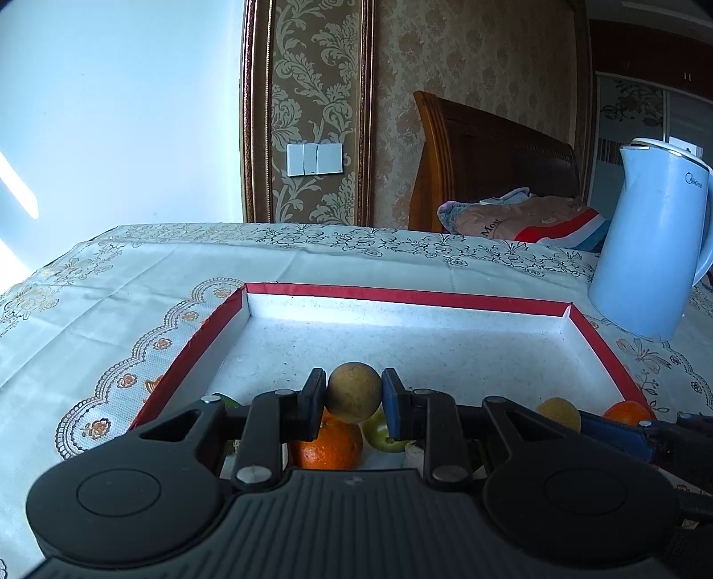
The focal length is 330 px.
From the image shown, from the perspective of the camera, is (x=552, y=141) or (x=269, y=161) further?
(x=552, y=141)

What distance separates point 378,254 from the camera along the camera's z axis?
0.46 m

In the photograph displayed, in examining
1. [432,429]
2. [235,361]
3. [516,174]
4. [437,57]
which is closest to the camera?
[432,429]

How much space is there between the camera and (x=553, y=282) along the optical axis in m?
0.41

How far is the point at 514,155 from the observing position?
1401 mm

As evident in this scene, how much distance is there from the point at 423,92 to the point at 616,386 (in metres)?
1.17

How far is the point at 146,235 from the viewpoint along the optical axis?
54.5 cm

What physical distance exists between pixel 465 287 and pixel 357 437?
272 mm

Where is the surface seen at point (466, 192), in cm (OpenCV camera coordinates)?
(43.4, -39.7, 118.4)

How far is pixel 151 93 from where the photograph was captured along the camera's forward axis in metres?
0.59

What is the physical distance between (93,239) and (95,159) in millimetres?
229

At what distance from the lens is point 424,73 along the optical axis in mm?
1029

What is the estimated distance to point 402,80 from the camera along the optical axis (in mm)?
992

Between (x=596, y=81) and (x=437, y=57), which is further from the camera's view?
(x=596, y=81)

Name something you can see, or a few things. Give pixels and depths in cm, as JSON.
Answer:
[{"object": "brown round fruit", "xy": [353, 391], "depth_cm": 13.3}, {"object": "red-rimmed tray", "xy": [446, 297], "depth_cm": 28.9}, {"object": "orange", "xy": [328, 446], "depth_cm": 15.1}]

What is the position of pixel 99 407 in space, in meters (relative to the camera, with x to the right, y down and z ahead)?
(-0.190, 0.083, 0.187)

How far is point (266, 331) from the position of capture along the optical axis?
11.22 inches

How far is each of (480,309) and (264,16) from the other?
0.86 m
